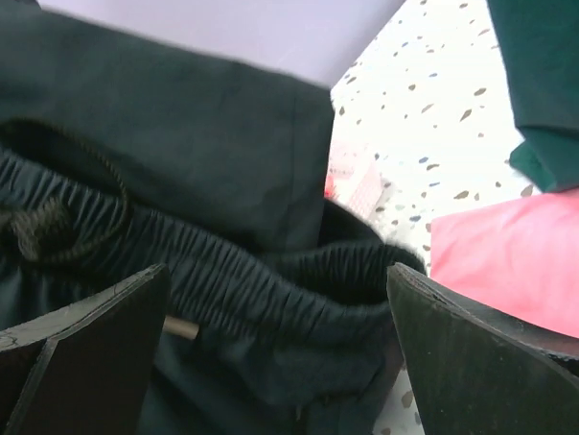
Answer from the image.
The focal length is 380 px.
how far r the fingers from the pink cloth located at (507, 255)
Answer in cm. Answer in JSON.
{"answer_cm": 35.5}
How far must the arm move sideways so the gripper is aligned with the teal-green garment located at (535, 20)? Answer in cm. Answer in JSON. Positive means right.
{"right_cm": 18.0}
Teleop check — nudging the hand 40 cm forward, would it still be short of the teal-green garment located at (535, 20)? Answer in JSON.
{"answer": false}
